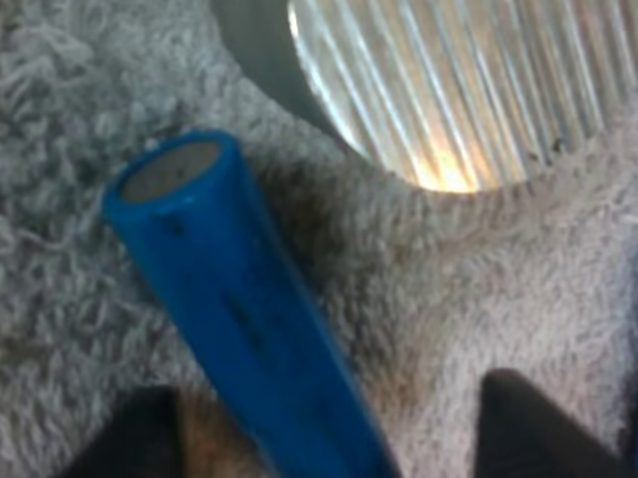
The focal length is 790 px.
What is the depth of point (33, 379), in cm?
10.7
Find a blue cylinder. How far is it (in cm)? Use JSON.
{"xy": [185, 208], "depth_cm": 8.8}
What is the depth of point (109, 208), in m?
0.092
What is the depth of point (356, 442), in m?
0.111
